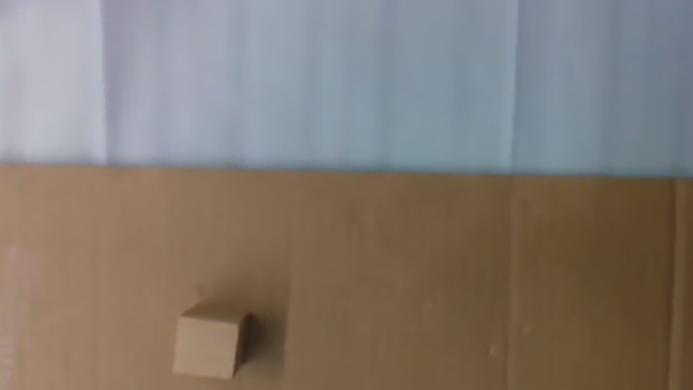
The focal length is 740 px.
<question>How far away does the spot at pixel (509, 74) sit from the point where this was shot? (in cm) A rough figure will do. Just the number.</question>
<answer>39</answer>
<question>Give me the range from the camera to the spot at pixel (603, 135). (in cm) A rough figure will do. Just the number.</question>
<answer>39</answer>
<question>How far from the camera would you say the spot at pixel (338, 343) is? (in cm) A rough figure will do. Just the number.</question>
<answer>40</answer>
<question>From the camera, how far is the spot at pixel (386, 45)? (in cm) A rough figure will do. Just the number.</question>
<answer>40</answer>
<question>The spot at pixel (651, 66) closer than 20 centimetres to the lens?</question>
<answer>No.</answer>
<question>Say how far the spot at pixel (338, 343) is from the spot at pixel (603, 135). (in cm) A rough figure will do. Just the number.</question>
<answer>18</answer>
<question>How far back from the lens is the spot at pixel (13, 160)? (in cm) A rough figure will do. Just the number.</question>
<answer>41</answer>
